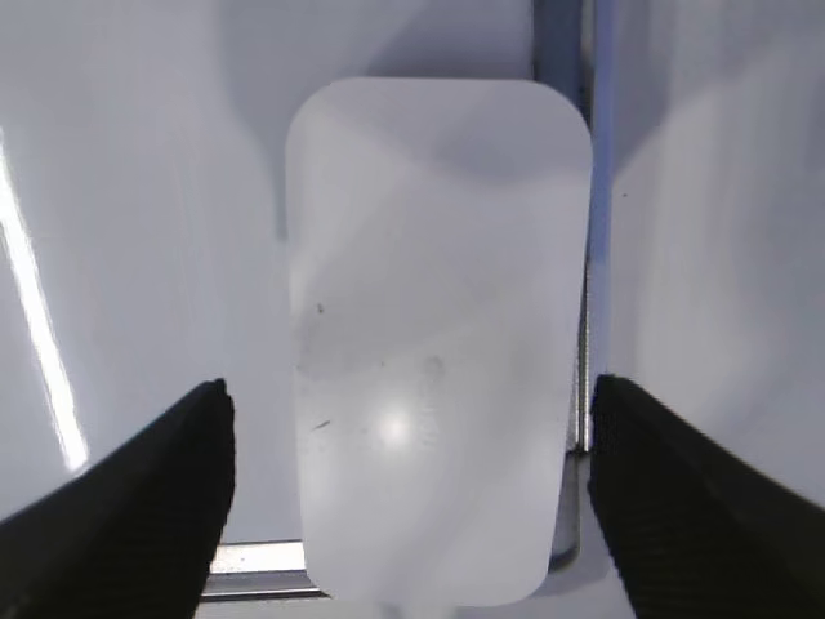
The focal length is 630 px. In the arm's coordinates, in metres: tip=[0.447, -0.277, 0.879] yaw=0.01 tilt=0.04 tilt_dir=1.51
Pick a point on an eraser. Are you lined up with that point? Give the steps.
Eraser: at (437, 335)
Going straight down, the gripper lands at: (406, 354)
Error right in the image ≈ 0.006 m
Error up in the image ≈ 0.004 m
Image right, in the arm's axes = (cos(yaw), sin(yaw)) = (cos(0.01), sin(0.01)) = (1.000, 0.010)
Image up, in the arm's axes = (-sin(yaw), cos(yaw)) = (-0.010, 1.000)
Move = error right × image right + error up × image up = 0.006 × (1.000, 0.010) + 0.004 × (-0.010, 1.000) = (0.006, 0.004) m
Goal = tip + move = (0.447, -0.277) + (0.006, 0.004) = (0.453, -0.273) m
Distance to move = √(0.006² + 0.004²) = 0.007 m
Lined up (within 0.02 m)? 0.007 < 0.02, so yes
